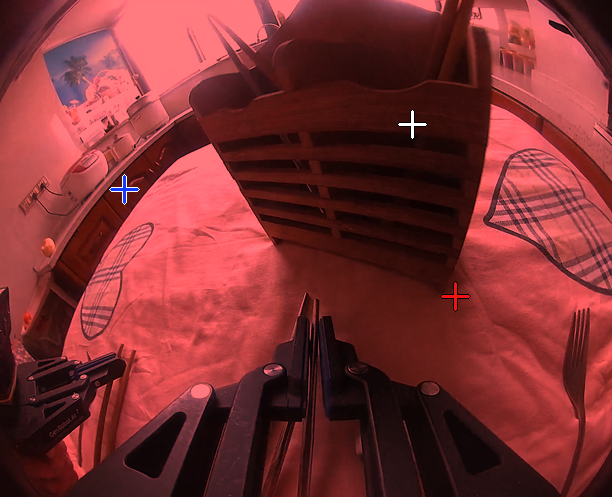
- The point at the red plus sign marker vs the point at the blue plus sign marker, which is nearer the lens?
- the point at the red plus sign marker
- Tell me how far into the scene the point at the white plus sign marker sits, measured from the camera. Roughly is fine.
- around 6cm
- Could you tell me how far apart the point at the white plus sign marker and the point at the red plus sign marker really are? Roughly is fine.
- around 10cm
